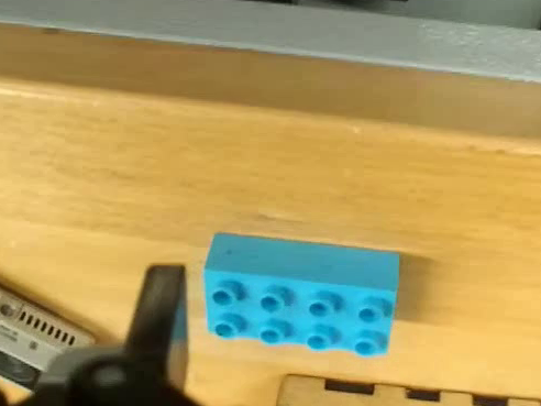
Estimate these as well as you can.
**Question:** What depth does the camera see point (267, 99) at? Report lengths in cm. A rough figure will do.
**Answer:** 25 cm

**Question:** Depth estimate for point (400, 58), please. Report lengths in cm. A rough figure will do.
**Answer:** 28 cm

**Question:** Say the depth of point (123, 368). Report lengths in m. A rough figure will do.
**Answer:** 0.11 m

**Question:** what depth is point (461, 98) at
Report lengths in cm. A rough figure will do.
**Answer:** 26 cm

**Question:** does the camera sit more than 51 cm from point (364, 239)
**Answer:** no

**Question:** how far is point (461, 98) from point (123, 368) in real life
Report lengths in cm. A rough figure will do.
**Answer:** 17 cm

